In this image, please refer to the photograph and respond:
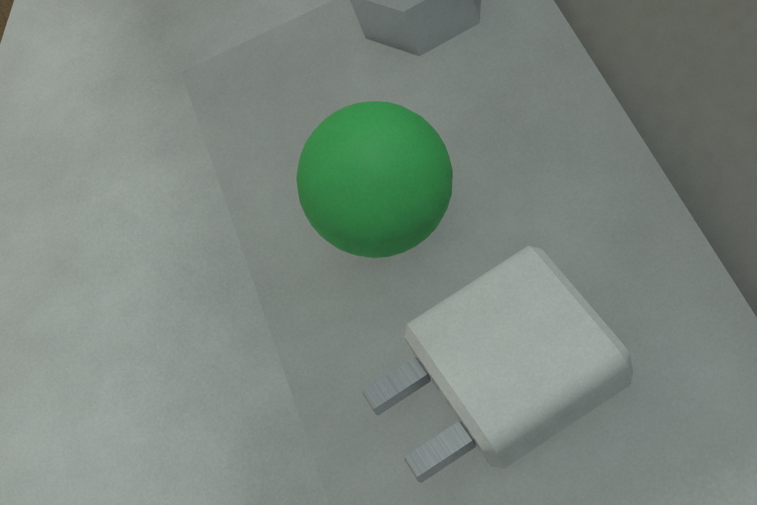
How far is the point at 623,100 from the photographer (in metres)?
0.311

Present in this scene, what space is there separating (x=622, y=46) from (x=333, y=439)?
12.8cm

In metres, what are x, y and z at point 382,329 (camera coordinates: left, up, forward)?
(-0.001, -0.021, 0.298)

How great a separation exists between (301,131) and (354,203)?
0.242 feet

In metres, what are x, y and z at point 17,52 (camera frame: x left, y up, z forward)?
(0.136, 0.075, 0.409)

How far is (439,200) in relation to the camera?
0.946ft

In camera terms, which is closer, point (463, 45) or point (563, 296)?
point (563, 296)

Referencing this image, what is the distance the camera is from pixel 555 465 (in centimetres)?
26.3

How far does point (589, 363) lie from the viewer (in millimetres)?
256

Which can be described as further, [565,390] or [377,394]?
[377,394]

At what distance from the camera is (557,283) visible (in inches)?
10.64

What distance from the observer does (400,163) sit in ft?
0.915

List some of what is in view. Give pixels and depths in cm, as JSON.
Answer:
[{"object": "charger", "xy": [507, 363], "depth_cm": 26.2}]

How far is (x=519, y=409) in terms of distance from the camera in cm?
25.5

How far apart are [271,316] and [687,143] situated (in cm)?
12.3

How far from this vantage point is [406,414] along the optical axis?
28.2 cm

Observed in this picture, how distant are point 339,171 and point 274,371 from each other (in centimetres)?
6.1

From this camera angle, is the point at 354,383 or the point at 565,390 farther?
the point at 354,383
